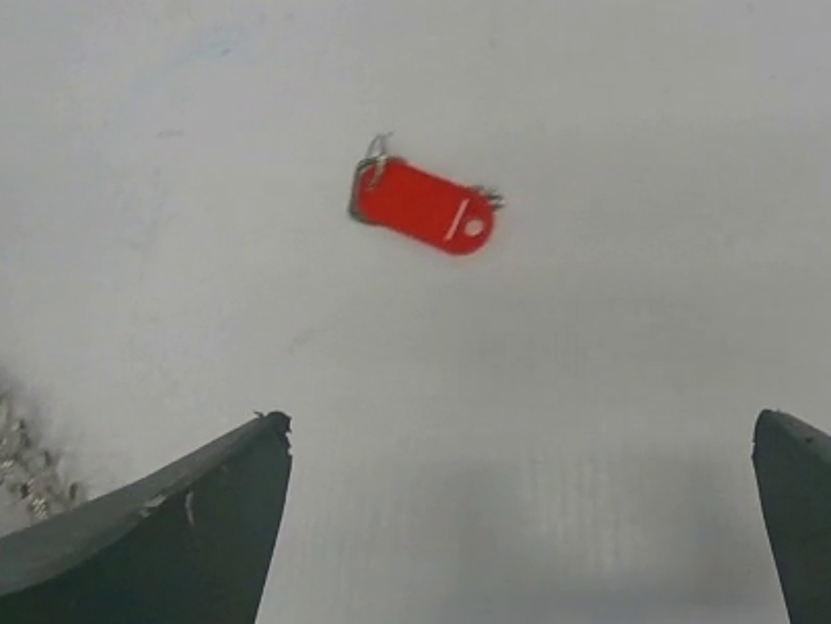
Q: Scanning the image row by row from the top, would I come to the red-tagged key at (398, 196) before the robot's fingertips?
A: Yes.
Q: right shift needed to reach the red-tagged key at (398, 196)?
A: No.
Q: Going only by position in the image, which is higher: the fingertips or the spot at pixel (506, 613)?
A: The fingertips.
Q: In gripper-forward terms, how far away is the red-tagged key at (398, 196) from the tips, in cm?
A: 12.1 centimetres.
